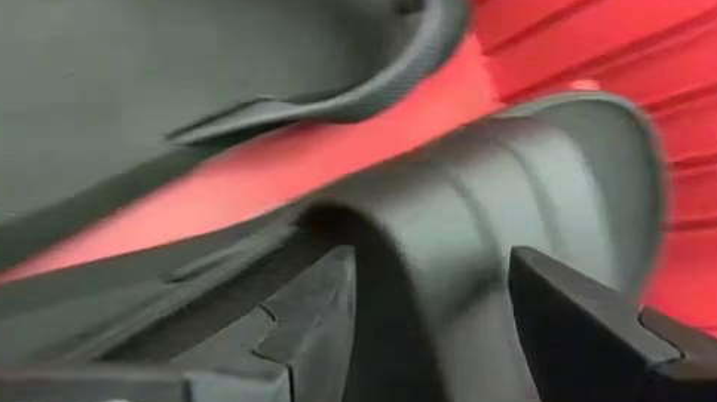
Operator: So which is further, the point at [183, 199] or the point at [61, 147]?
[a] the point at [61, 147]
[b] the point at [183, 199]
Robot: [b]
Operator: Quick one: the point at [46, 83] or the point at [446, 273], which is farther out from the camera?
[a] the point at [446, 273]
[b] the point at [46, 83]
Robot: [b]
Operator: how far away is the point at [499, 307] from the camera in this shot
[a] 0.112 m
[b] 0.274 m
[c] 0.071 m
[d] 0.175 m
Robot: [a]
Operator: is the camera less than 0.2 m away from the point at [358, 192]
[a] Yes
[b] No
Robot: [a]
